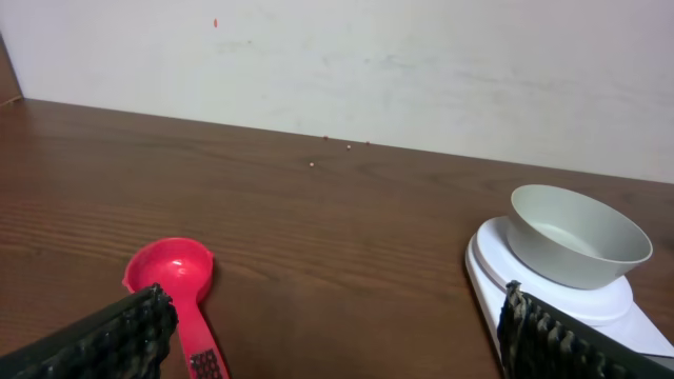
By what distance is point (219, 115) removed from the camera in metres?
0.60

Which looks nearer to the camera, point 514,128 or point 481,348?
point 481,348

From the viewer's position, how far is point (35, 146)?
462 millimetres

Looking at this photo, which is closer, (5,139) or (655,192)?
(5,139)

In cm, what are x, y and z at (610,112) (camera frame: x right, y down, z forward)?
(46.2, -13.3, 57.7)

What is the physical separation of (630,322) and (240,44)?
588 mm

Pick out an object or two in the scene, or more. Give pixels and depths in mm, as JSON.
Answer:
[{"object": "empty pale bowl", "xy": [578, 236], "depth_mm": 360}, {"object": "white scale", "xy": [495, 276], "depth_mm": 308}, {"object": "red scoop", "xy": [173, 279], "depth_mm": 292}]

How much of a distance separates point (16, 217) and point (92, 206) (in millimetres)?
63

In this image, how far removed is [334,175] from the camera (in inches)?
19.65

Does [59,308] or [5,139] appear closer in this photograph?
[59,308]

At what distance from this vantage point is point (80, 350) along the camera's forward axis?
6.4cm

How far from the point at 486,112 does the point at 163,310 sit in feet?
1.95

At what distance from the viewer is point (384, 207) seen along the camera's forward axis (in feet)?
1.45

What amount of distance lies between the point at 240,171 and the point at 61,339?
42.4 centimetres

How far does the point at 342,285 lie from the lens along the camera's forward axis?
31.9 centimetres

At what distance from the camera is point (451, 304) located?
1.036 feet

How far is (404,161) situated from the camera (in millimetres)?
567

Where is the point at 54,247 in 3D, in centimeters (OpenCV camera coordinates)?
(-26.5, 5.4, 31.4)
